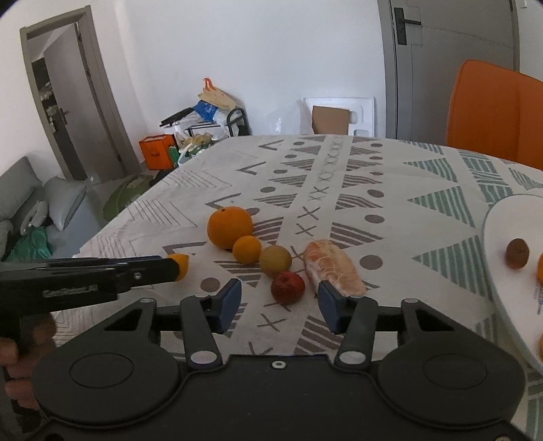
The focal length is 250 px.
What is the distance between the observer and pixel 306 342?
159mm

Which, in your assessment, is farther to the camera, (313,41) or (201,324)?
(313,41)

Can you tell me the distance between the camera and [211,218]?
0.771 ft

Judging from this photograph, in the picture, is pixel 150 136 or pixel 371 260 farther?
pixel 150 136

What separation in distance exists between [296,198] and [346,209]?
6.0 centimetres

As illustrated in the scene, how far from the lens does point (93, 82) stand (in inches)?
67.84

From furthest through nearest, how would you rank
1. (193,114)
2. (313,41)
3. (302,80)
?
(193,114) → (302,80) → (313,41)

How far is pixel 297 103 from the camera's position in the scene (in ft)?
4.765

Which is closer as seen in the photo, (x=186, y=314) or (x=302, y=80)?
(x=186, y=314)

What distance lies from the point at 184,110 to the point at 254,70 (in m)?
0.737

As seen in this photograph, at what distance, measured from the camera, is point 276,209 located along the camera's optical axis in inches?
10.47

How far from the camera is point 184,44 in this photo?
5.004 ft

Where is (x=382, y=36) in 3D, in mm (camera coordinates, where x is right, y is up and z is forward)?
(590, 1073, 1059)

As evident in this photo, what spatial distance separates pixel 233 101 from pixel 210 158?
57.44 inches

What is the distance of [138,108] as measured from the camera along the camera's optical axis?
7.012ft

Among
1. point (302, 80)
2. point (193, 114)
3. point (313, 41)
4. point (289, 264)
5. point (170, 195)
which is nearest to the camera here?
point (289, 264)

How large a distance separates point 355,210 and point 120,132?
269.3cm

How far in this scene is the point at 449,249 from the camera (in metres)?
0.187

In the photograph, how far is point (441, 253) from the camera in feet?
0.610

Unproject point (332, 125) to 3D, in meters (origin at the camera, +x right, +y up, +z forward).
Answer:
(0.339, 0.639, 1.523)

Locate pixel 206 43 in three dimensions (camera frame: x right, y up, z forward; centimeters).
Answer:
(-54.5, 135.2, 147.4)

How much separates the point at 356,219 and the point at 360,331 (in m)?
0.175

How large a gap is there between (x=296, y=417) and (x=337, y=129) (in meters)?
1.662
